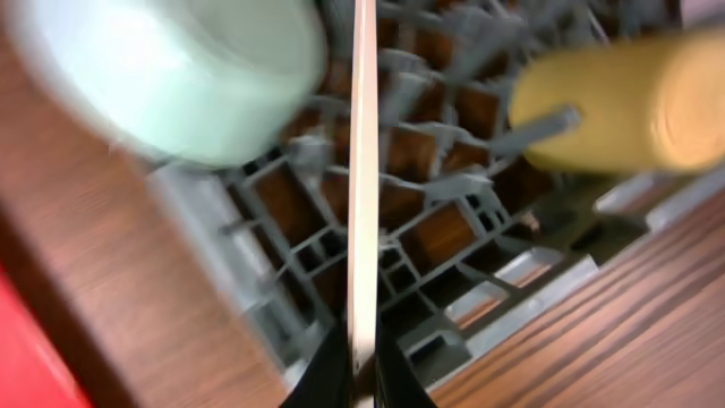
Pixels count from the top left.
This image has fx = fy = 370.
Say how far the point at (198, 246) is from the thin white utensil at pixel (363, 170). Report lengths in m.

0.088

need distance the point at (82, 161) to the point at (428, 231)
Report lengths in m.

0.238

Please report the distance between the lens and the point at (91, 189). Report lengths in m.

0.242

